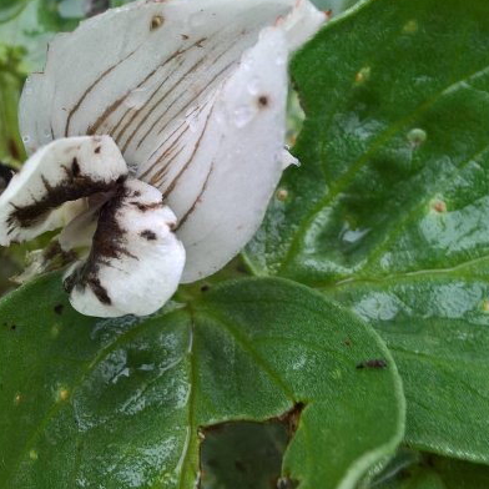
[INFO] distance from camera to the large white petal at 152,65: 10.7 centimeters
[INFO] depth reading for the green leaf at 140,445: 10.9 centimeters
